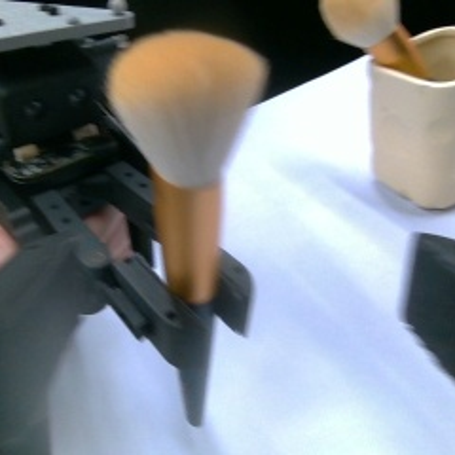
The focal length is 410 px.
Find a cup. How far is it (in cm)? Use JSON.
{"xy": [442, 118], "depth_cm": 26.7}
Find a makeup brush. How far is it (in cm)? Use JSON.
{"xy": [363, 21], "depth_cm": 27.6}
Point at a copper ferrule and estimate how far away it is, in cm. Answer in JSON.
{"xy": [186, 205], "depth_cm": 10.9}
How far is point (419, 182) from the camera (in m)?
0.311
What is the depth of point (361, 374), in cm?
24.3
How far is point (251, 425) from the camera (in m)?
0.239
